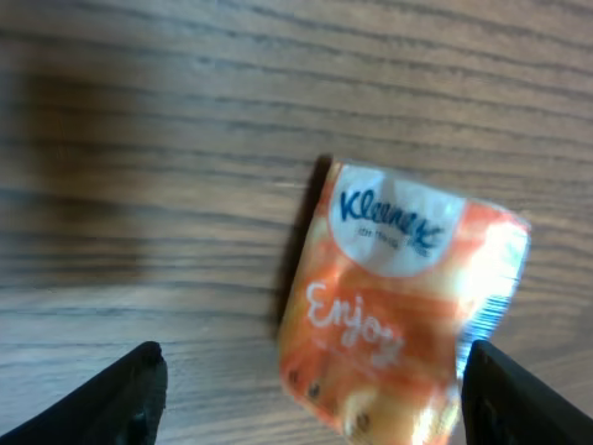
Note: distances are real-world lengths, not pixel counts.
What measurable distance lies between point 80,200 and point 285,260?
0.062 metres

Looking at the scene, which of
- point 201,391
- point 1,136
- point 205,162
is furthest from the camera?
point 201,391

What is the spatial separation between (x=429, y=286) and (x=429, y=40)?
8.0 cm

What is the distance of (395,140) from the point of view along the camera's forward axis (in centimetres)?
13.5

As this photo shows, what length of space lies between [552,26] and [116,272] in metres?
0.173

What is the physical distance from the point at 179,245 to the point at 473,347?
8.1cm

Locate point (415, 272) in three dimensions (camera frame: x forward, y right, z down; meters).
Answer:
(0.101, 0.030, 0.013)

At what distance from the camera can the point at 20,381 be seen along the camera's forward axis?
109 millimetres

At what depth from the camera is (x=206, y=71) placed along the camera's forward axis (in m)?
0.104

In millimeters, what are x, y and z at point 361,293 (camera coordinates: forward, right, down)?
(106, 17, 19)

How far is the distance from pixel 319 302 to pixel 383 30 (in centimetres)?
8.3

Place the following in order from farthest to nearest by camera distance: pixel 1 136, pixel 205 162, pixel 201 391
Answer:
pixel 201 391
pixel 205 162
pixel 1 136

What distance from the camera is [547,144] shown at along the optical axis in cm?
16.7

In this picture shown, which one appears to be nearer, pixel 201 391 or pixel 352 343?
pixel 352 343

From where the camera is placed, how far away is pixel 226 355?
134 millimetres

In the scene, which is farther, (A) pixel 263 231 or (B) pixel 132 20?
(A) pixel 263 231

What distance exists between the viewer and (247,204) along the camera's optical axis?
12.0cm

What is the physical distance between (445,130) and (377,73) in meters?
0.036

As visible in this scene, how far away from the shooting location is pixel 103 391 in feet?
0.225

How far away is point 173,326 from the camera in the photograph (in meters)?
0.123

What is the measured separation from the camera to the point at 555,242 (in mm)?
192

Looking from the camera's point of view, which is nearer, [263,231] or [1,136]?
[1,136]

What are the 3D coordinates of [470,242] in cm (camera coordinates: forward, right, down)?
(9.8, 4.2, 0.5)
